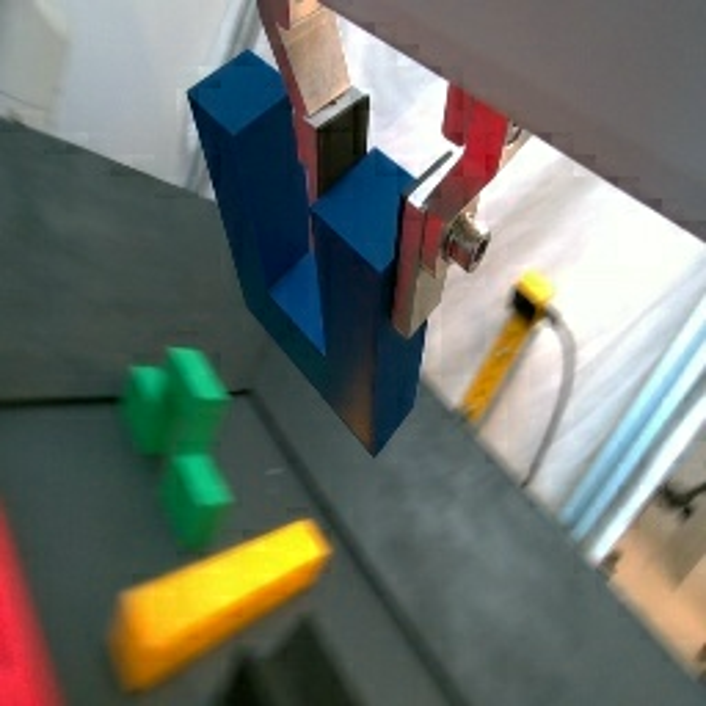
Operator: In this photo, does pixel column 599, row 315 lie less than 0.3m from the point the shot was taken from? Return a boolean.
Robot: false
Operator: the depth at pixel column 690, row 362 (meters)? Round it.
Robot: 0.50m
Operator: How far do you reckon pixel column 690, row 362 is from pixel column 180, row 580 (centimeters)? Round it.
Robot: 57cm
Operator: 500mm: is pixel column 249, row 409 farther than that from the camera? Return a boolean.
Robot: true
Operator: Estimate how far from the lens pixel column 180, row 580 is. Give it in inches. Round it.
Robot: 13in
